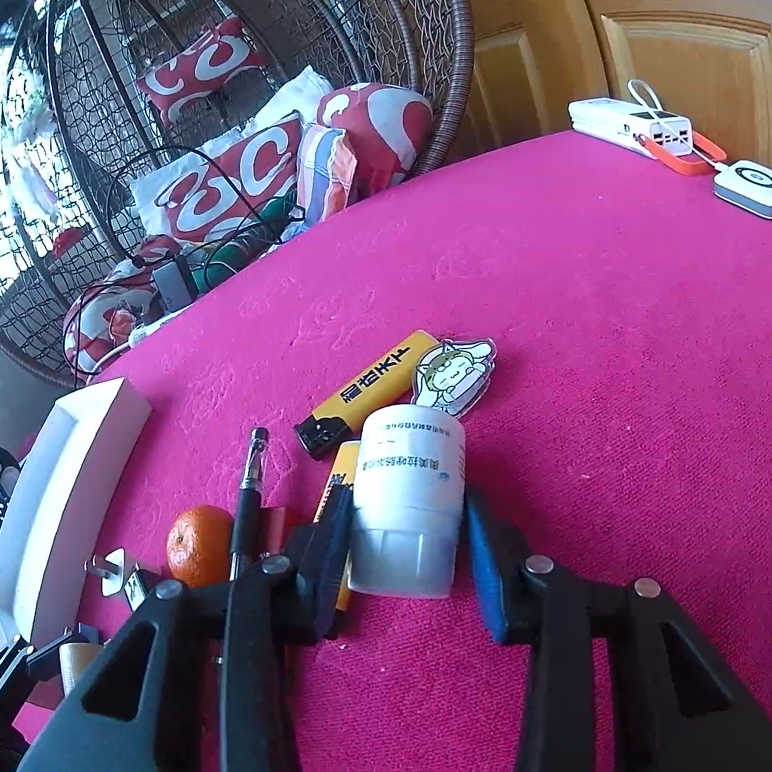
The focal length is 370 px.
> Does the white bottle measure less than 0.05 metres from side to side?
yes
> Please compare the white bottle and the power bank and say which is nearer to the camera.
the white bottle
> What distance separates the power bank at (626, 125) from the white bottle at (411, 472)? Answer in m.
around 0.383 metres
